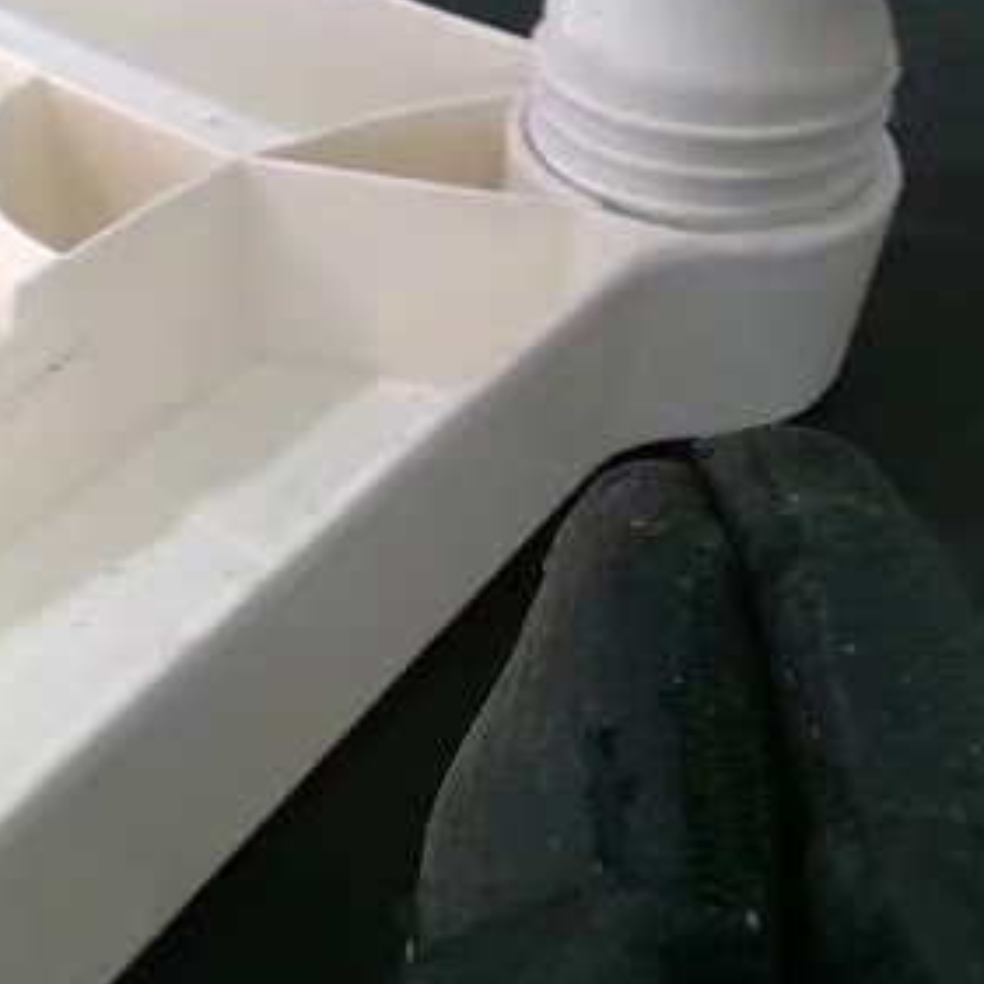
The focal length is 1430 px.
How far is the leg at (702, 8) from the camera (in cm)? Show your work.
Actual size ≈ 4.6 cm
Opposite edges: (544, 8), (887, 8)
Size in the image = 887 - 544 = 343 px
Depth = focal length * actual size / size in the image = 1430 * 4.6 / 343 = 19.2 cm
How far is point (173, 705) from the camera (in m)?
0.14
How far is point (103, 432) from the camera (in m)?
0.19
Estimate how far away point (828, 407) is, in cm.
23.2
